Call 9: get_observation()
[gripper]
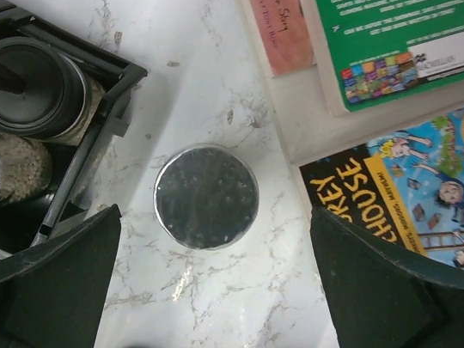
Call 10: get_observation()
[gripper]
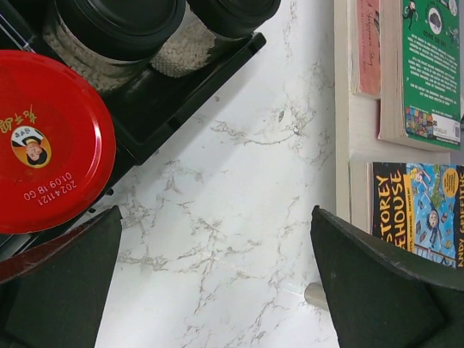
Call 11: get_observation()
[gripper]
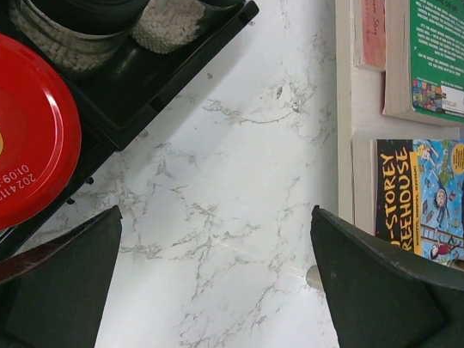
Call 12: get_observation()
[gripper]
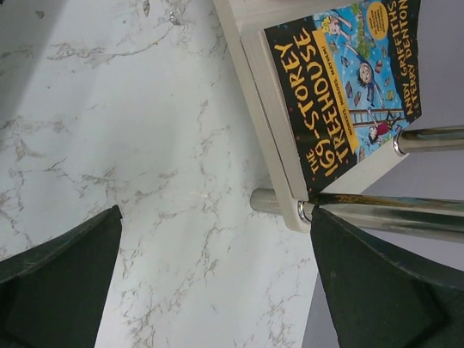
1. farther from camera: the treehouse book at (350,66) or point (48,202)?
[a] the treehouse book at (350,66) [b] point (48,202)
a
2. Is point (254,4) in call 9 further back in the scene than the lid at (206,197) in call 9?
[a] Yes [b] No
a
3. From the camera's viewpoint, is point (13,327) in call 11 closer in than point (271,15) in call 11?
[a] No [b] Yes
b
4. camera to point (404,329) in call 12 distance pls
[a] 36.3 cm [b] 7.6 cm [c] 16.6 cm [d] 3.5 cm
b
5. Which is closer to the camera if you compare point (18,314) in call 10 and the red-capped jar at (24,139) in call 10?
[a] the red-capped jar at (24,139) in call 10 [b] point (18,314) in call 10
b
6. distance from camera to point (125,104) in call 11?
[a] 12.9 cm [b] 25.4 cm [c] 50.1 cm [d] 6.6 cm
b
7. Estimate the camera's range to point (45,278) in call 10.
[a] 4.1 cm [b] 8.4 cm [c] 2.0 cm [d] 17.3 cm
b
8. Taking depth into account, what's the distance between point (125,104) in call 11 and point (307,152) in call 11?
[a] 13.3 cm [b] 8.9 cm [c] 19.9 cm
c
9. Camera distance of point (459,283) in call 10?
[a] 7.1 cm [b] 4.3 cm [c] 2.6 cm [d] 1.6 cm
a
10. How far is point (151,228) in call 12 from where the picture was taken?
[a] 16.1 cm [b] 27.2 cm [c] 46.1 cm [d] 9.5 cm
b
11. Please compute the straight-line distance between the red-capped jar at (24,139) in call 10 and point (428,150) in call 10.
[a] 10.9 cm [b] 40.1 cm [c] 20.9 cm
b
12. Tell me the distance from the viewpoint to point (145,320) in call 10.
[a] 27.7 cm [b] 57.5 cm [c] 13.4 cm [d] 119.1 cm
a
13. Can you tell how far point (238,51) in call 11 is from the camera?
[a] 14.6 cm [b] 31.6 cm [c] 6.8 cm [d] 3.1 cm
b
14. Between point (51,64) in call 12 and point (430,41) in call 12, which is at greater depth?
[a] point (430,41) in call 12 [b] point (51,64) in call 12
a
